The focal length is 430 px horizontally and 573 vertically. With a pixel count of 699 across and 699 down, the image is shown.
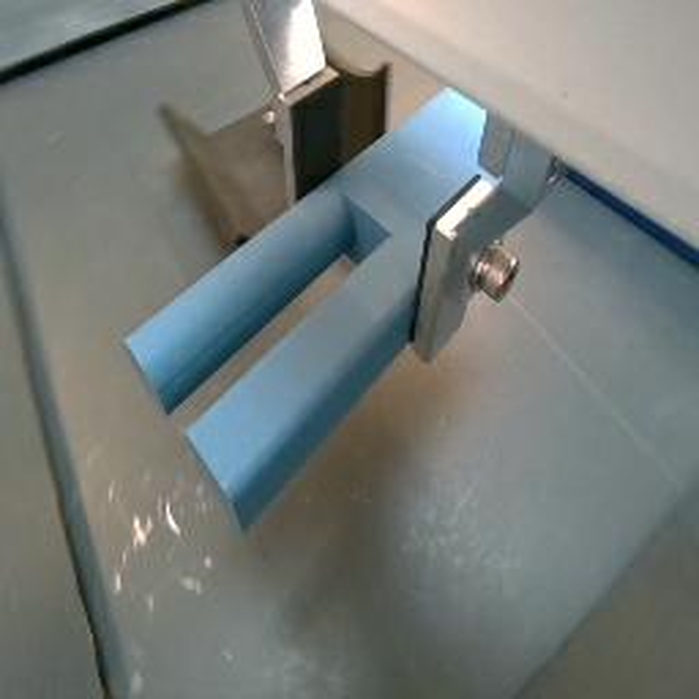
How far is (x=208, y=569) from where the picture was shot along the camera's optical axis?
195 millimetres

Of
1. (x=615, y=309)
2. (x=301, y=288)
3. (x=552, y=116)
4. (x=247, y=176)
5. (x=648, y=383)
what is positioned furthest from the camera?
(x=247, y=176)

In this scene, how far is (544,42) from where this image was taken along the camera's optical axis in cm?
6.0

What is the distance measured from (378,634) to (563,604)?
0.08 metres

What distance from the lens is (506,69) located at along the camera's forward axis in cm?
6.5

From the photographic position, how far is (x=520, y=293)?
0.26 m

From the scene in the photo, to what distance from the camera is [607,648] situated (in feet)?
0.53

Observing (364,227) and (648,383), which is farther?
(648,383)

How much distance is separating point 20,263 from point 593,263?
0.38m

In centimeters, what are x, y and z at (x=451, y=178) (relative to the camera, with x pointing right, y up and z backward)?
(4.1, 4.9, -16.0)

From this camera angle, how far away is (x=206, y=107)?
35.5 centimetres

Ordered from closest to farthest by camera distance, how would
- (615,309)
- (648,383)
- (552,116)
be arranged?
(552,116)
(648,383)
(615,309)

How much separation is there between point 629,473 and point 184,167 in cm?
32.1

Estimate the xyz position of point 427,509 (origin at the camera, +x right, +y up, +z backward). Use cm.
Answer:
(4.1, -5.6, -20.4)

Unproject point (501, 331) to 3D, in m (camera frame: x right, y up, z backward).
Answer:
(0.093, 0.009, -0.248)

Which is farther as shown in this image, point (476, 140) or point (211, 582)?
point (211, 582)

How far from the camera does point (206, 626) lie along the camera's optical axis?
18.4 cm

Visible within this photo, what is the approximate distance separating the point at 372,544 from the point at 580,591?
9.2cm

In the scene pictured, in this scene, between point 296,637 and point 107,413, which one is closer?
point 296,637

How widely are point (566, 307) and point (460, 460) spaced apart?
105 mm

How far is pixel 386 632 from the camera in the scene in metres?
0.18

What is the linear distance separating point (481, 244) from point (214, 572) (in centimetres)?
15.8

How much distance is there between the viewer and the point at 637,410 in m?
0.22
